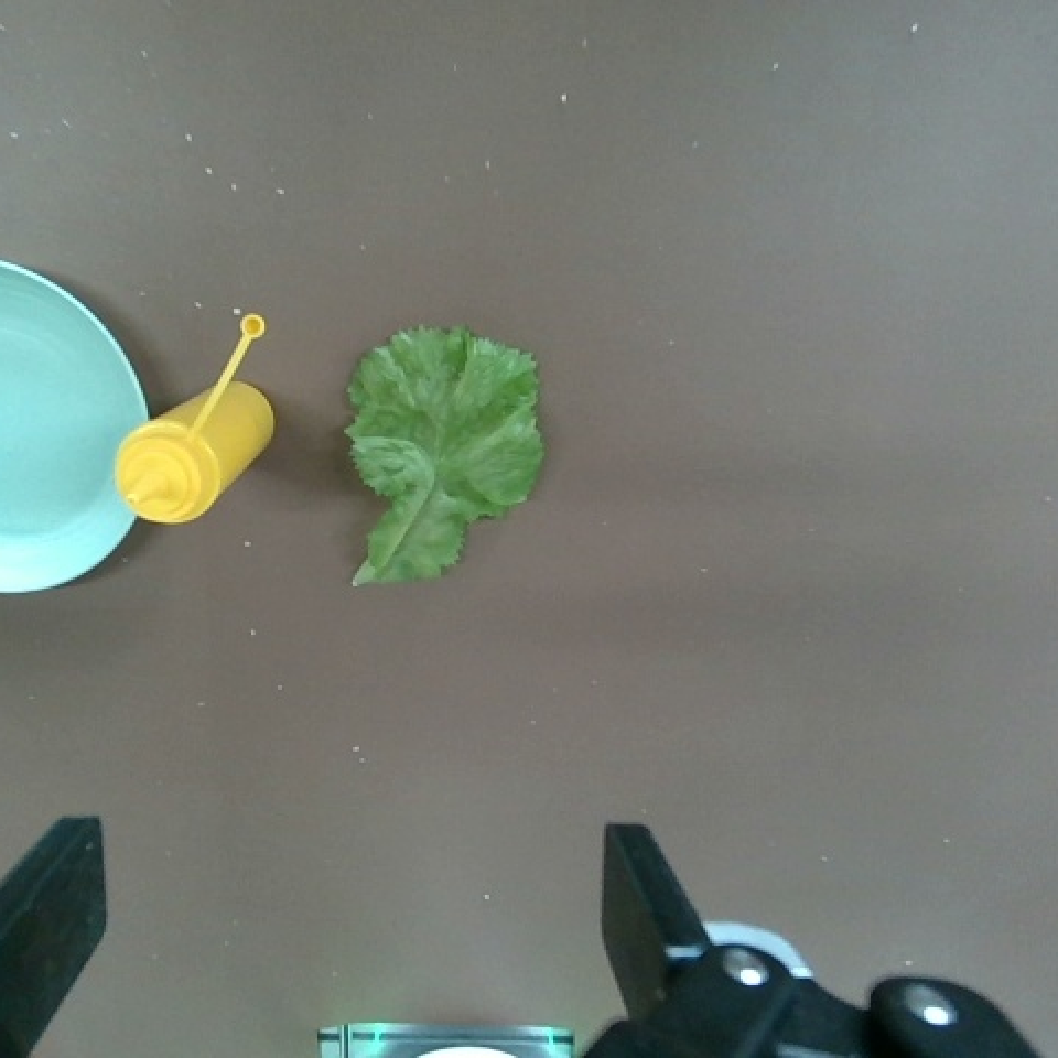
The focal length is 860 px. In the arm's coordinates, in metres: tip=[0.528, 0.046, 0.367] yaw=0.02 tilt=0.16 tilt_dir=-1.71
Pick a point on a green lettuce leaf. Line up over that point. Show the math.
Green lettuce leaf: at (448, 446)
Going straight down, the gripper lands at: (408, 475)
Offset right in the image ≈ 0.024 m
Offset up in the image ≈ 0.015 m
Image right, in the arm's axes = (cos(yaw), sin(yaw)) = (cos(0.02), sin(0.02)) = (1.000, 0.020)
Image up, in the arm's axes = (-sin(yaw), cos(yaw)) = (-0.020, 1.000)
Move = offset right × image right + offset up × image up = 0.024 × (1.000, 0.020) + 0.015 × (-0.020, 1.000) = (0.024, 0.015) m
Goal = tip + move = (0.528, 0.046) + (0.024, 0.015) = (0.552, 0.061) m
Distance to move = √(0.024² + 0.015²) = 0.028 m
Lined up before the move (within 0.02 m)? 0.028 ≥ 0.02, so no
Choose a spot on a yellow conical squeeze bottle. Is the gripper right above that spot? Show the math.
Yellow conical squeeze bottle: at (179, 461)
Going straight down, the gripper lands at: (408, 475)
Offset right in the image ≈ -0.094 m
Offset up in the image ≈ 0.033 m
Image right, in the arm's axes = (cos(yaw), sin(yaw)) = (cos(0.02), sin(0.02)) = (1.000, 0.020)
Image up, in the arm's axes = (-sin(yaw), cos(yaw)) = (-0.020, 1.000)
Move = offset right × image right + offset up × image up = -0.094 × (1.000, 0.020) + 0.033 × (-0.020, 1.000) = (-0.095, 0.031) m
Goal = tip + move = (0.528, 0.046) + (-0.095, 0.031) = (0.433, 0.077) m
Distance to move = √((-0.095)² + 0.031²) = 0.100 m
Lined up (within 0.02 m)? 0.100 ≥ 0.02, so no
